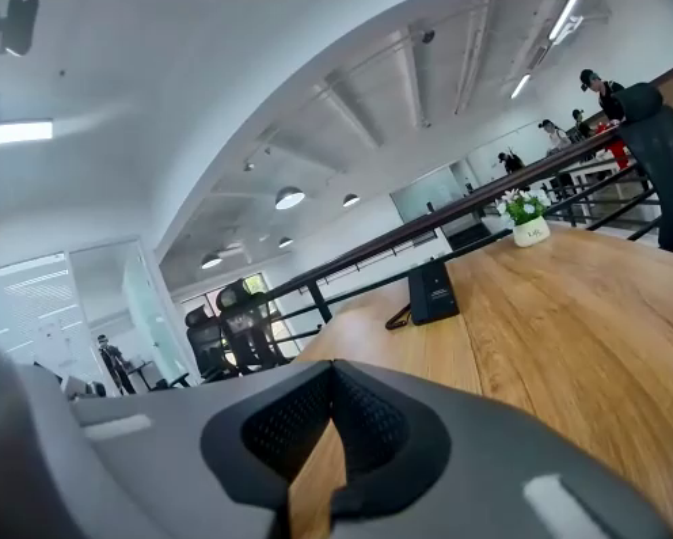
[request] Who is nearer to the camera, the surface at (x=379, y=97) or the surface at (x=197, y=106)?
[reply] Pretty sure it's the surface at (x=197, y=106).
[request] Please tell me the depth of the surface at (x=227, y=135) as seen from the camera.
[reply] The surface at (x=227, y=135) sits about 4.2 feet away.
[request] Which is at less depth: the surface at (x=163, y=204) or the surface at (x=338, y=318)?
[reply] I'd say the surface at (x=338, y=318).
